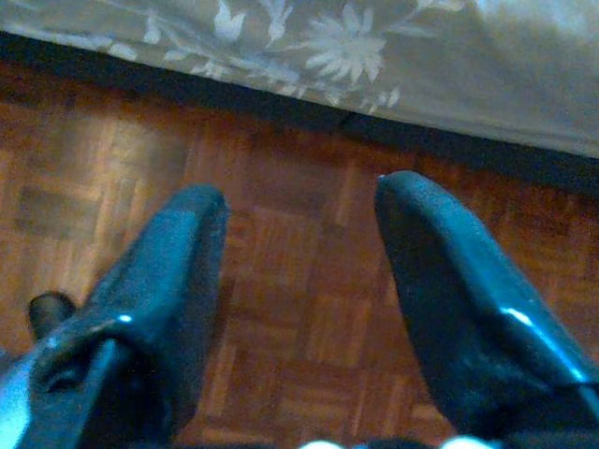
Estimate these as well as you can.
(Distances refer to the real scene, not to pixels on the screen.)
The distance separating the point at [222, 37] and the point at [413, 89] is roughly 220 millimeters.
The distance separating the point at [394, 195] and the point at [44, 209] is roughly 706 millimeters.
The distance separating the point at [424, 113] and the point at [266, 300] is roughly 418 millimeters.
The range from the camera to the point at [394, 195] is 86 millimeters.
